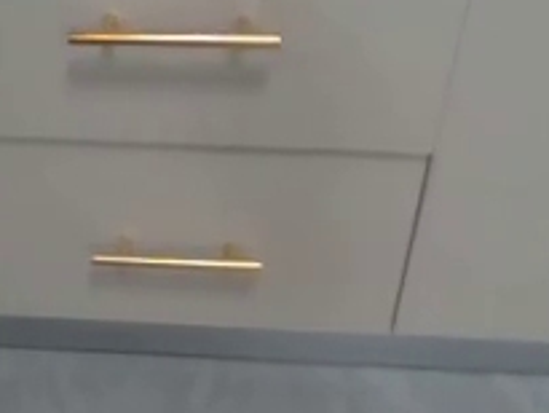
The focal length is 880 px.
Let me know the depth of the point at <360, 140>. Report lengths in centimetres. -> 66.9cm
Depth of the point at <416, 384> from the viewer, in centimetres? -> 88.4cm
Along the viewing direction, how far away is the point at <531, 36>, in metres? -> 0.618m
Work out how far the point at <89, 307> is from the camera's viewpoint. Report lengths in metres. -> 0.789m
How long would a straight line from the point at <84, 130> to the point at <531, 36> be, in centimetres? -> 32.8cm
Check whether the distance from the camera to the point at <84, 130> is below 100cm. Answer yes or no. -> Yes
